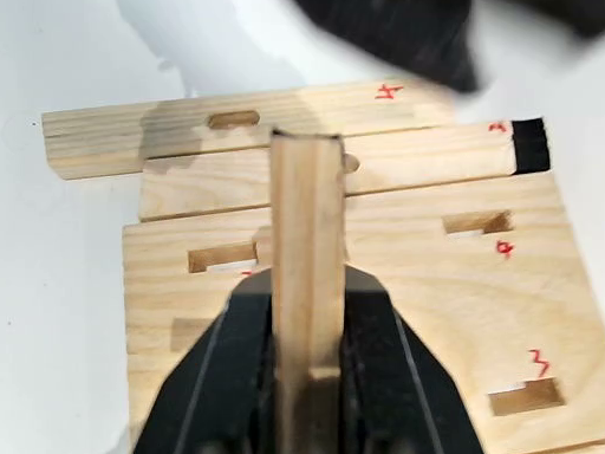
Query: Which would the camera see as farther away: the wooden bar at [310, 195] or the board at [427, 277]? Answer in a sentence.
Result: The board is further away.
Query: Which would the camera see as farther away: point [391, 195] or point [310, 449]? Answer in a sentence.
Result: Point [391, 195] is further away.
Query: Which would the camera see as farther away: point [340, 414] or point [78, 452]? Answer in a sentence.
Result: Point [78, 452] is further away.
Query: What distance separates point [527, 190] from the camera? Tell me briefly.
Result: 0.194 m from the camera.
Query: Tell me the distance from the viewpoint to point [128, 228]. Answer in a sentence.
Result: It's about 0.189 m away.
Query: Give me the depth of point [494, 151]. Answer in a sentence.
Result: Its depth is about 0.202 m.
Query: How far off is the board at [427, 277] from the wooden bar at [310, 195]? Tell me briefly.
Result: Straight line: 0.138 m.
